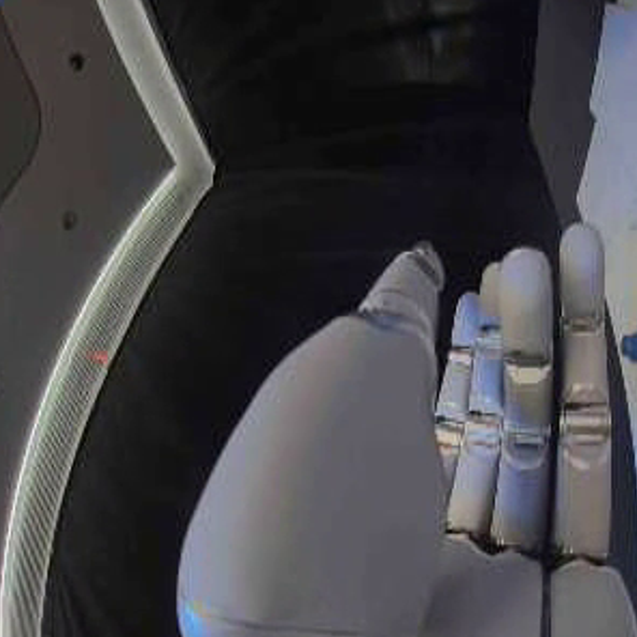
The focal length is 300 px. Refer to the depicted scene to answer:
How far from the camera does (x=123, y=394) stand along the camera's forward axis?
0.85 meters

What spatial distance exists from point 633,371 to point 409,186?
646 millimetres

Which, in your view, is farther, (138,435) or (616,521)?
(138,435)

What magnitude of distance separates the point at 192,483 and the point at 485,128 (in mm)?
1070

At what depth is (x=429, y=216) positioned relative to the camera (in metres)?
0.64

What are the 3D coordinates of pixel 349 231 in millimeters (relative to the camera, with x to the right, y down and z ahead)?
(75, -179, 736)

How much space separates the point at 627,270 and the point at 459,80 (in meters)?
0.71

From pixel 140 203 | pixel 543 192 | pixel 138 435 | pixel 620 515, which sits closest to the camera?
pixel 620 515

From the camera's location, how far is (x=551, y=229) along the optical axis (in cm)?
46.9

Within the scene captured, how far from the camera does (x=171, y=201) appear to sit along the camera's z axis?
1.30 meters

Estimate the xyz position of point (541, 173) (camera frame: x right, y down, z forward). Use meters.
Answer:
(0.519, -0.307, 0.546)

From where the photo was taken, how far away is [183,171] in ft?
4.58

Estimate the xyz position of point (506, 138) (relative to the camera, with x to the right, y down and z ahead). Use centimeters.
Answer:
(49.8, -42.6, 65.5)

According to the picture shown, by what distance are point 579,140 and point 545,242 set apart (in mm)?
217

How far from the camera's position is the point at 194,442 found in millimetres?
633

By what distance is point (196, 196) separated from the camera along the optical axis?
1382 millimetres

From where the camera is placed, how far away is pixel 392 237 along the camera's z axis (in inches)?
25.89

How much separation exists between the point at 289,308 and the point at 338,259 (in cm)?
15.0

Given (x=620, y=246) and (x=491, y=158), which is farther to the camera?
(x=491, y=158)

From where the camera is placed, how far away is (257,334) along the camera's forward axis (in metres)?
0.71

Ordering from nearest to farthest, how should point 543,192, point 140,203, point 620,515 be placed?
1. point 620,515
2. point 543,192
3. point 140,203

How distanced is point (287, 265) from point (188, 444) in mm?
432

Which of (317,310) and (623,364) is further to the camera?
(317,310)
